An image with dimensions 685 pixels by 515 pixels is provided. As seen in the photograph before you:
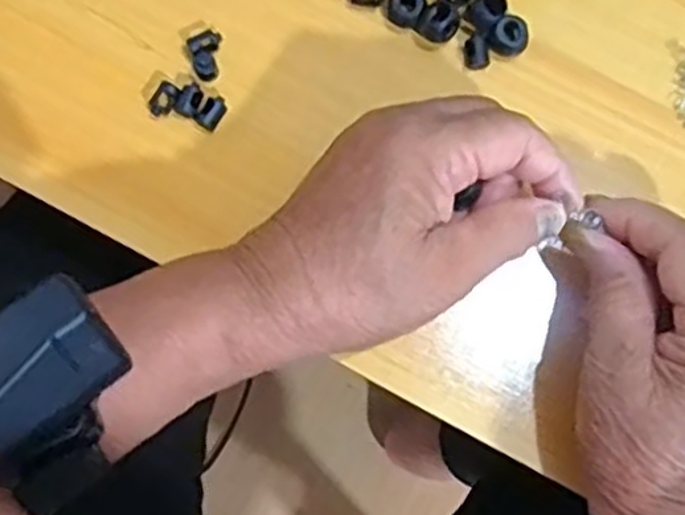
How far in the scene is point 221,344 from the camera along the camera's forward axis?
0.28 metres

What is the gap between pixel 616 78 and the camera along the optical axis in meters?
0.37

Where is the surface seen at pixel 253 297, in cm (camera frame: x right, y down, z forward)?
(-3.0, 1.3, 29.0)

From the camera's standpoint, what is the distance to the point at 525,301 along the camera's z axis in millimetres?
380

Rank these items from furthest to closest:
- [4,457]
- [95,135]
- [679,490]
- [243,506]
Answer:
[243,506]
[95,135]
[679,490]
[4,457]

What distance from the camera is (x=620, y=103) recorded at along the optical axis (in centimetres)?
36.8

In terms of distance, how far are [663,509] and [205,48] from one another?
252mm

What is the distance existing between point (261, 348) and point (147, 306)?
0.04 m

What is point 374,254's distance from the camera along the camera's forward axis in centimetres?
28.8

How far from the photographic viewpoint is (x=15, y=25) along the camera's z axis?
37.0 centimetres

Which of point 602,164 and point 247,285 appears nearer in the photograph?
point 247,285

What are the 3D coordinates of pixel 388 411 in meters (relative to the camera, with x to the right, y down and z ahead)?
(0.043, 0.145, 0.825)

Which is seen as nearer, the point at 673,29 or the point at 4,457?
the point at 4,457

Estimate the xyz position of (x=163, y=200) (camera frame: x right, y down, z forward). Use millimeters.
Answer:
(-76, -24, 364)

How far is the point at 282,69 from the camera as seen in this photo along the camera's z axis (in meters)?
0.37

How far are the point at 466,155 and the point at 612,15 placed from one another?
0.419 ft

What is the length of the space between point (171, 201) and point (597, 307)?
179mm

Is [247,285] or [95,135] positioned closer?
[247,285]

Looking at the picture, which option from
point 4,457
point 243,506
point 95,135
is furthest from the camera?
point 243,506

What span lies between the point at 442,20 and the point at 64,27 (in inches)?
6.52

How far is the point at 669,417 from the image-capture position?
285 millimetres

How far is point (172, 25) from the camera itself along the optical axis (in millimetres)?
370

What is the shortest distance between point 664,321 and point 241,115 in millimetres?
188
